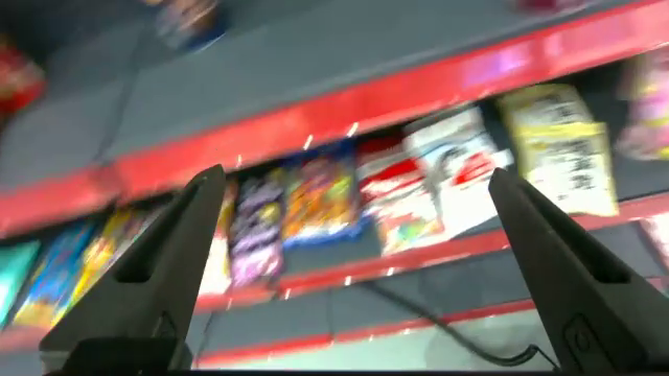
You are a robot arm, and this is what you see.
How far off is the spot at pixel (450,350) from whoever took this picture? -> ~94.3 centimeters.
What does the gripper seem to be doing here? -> Handling bags on a store shelf
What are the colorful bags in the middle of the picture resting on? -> They are on a dark grey shelf with a red front edge.
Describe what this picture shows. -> A tilted, slightly blurry view shows two dark gripper fingers in front of grey shelves with red edges, with a row of colorful packaged bags on one of them.
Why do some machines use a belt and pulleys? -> They carry turning motion from one shaft to another.
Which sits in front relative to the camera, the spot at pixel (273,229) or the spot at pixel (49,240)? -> The spot at pixel (273,229).
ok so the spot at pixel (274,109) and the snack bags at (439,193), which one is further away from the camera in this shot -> The snack bags at (439,193).
